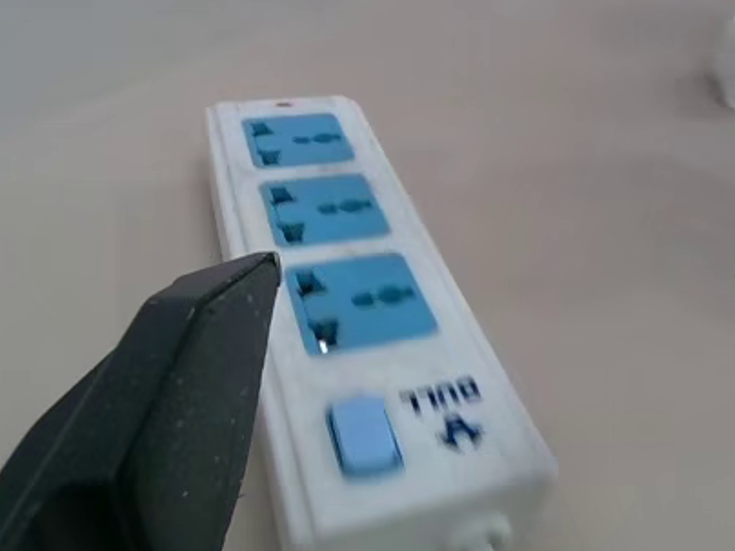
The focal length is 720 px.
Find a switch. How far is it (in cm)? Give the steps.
Location: (361, 435)
Edge pixels: (351, 399), (376, 477)
Size in pixels = √((376 - 351)² + (477 - 399)²) = 82 px
Real size ≈ 1.8 cm
Depth = focal length × real size / size in pixels = 720 × 1.8 / 82 = 15.8 cm
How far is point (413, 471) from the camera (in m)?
0.148
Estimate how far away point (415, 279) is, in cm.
19.6
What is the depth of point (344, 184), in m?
0.228
